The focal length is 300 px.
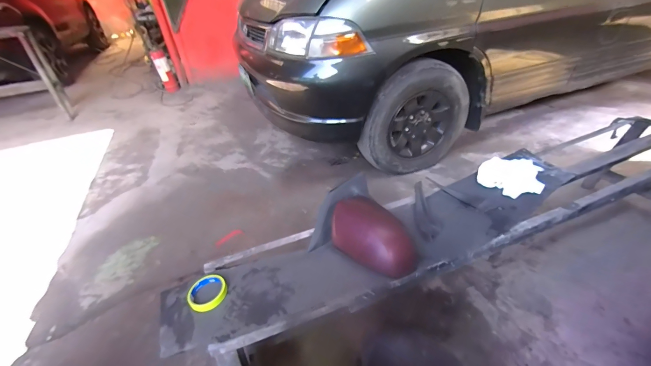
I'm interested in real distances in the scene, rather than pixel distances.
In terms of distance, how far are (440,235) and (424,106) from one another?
34.12 inches

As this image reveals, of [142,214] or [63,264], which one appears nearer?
[63,264]

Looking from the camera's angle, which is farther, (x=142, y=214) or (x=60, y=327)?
(x=142, y=214)

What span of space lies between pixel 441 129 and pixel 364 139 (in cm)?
46.1

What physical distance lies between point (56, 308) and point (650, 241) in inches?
86.34

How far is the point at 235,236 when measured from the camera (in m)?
1.491

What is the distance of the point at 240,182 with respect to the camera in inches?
71.83

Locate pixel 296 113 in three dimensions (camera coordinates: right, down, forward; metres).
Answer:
(-0.160, -0.380, 1.637)

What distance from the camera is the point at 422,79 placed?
1435 millimetres

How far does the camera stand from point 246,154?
6.743 feet

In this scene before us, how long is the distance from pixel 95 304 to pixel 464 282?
55.64 inches

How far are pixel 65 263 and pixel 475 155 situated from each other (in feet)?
6.835

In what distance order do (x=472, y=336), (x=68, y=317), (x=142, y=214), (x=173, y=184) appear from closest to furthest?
1. (x=472, y=336)
2. (x=68, y=317)
3. (x=142, y=214)
4. (x=173, y=184)

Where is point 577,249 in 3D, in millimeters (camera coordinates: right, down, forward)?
(872, 232, 1031)

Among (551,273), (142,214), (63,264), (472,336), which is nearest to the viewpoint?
(472,336)

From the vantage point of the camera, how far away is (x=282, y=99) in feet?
5.081

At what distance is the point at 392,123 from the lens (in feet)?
4.922

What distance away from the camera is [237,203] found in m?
1.718

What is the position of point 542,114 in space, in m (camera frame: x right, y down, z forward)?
(1.536, -0.483, 2.109)

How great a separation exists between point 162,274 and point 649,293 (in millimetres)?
1723

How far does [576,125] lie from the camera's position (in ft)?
6.256

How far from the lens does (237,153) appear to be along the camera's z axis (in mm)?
2073
